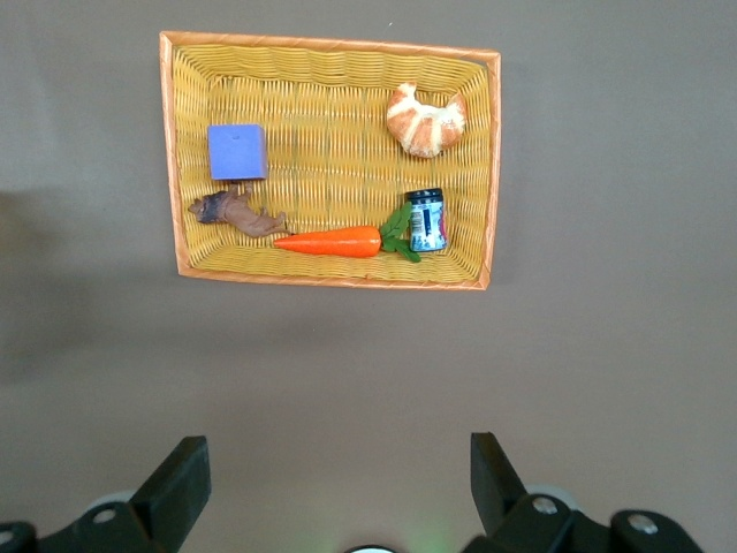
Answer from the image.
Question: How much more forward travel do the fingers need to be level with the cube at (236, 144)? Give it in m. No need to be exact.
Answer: I'd say 0.39 m.

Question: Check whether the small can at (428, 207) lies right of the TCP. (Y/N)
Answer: Y

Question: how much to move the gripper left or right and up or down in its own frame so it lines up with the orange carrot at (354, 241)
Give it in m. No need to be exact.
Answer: Shift 0.01 m to the left and 0.06 m up.

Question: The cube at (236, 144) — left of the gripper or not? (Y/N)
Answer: Y

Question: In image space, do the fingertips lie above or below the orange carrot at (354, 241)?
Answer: In the picture, the fingertips are below the orange carrot at (354, 241).

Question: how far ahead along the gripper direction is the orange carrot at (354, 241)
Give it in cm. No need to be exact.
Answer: About 43 cm along the axis.

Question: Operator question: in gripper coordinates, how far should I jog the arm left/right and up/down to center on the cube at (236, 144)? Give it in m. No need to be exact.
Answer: The in-plane displacement from the gripper axis to the cube at (236, 144) amounts to 0.14 m to the left and 0.17 m up.

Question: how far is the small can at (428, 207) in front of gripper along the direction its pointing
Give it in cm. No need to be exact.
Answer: 41 cm ahead.

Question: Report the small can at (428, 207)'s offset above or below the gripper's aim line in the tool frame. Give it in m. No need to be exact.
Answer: The TCP, moving up or down in the end effector's frame to center on the small can at (428, 207), needs to go 0.10 m up.

